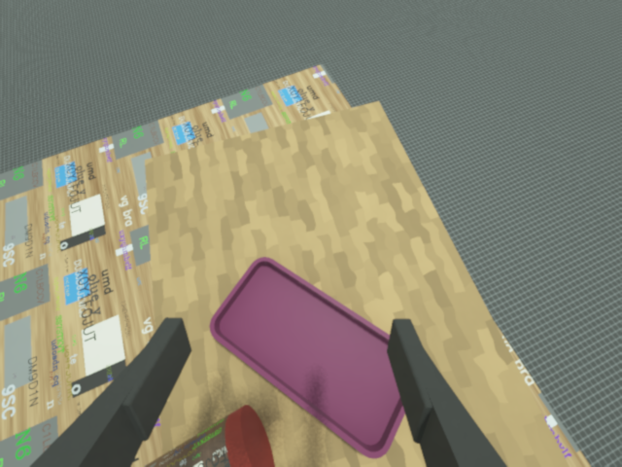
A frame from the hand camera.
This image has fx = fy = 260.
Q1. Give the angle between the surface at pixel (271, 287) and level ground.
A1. 0°

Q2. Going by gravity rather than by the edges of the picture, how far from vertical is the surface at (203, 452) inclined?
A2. 52°

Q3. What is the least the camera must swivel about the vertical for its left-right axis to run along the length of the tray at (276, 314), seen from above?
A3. 33°

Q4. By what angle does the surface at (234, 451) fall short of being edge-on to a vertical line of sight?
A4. 73°

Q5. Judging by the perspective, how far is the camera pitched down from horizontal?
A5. 69°

